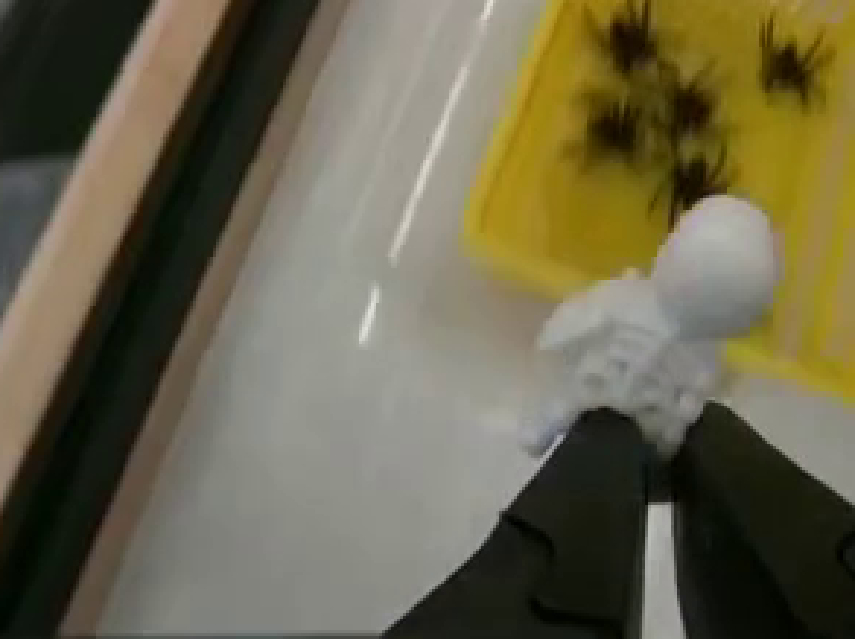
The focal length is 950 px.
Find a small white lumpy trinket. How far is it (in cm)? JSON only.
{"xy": [643, 328], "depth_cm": 10.0}
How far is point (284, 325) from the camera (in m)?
0.26
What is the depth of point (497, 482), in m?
0.27
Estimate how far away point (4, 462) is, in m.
0.23
